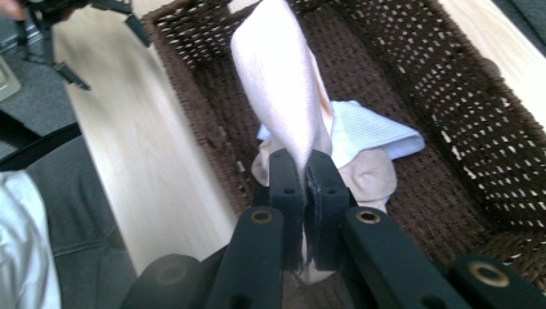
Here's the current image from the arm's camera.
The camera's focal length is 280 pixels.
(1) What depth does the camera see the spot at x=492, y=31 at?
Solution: approx. 37.4 centimetres
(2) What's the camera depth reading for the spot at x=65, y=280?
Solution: approx. 39.6 centimetres
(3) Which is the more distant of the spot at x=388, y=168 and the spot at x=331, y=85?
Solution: the spot at x=331, y=85
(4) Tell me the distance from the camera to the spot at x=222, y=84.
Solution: approx. 38.5 centimetres
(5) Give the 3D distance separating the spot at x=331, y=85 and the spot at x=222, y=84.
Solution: approx. 14.9 centimetres
